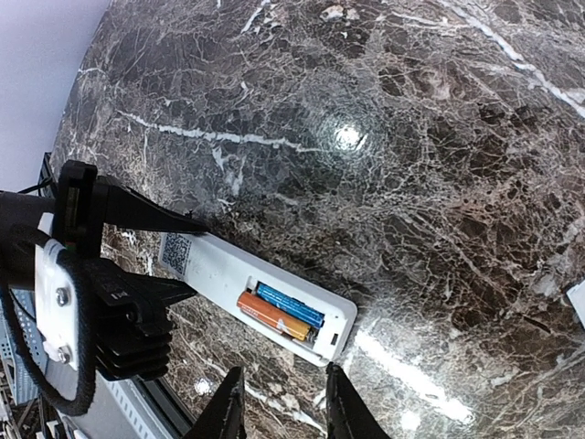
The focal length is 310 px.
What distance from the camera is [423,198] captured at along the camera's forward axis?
14.5cm

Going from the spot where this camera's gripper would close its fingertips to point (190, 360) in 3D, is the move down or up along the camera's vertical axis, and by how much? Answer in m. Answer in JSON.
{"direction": "down", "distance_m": 0.064}

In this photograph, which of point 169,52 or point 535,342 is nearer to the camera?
point 535,342

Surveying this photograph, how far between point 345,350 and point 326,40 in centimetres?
18.9

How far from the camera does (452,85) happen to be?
137 millimetres

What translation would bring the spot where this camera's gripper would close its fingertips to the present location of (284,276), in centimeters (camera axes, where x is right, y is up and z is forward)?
(0.0, 2.1, 7.6)

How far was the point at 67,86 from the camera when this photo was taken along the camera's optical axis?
0.467 metres

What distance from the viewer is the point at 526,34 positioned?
0.111 m

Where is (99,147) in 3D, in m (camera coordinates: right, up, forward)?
(-0.235, 0.092, 0.345)

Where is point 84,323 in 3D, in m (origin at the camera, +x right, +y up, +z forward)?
(-0.064, -0.033, 0.083)

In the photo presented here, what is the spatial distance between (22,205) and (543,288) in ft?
0.887

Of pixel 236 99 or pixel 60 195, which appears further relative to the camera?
pixel 236 99

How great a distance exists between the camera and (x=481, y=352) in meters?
0.124

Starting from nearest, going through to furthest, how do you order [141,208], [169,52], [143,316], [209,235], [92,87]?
[143,316]
[141,208]
[209,235]
[169,52]
[92,87]

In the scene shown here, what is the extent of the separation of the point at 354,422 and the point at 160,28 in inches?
14.99

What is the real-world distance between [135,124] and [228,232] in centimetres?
17.9

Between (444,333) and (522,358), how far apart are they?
4.5cm

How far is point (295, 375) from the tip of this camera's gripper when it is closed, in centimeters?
9.8

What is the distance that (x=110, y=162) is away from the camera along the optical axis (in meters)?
0.323

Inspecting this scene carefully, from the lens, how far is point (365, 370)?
0.514 ft

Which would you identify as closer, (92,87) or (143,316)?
(143,316)

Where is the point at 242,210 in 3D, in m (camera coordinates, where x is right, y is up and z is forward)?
(-0.027, 0.006, 0.208)

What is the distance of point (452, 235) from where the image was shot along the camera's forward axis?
0.137 meters

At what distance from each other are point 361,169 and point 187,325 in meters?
0.178

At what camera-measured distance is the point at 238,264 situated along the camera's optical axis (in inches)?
7.12

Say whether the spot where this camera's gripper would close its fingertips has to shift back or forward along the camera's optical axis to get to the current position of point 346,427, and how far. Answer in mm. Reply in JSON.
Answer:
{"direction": "back", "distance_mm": 33}

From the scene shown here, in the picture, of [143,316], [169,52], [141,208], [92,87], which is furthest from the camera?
[92,87]
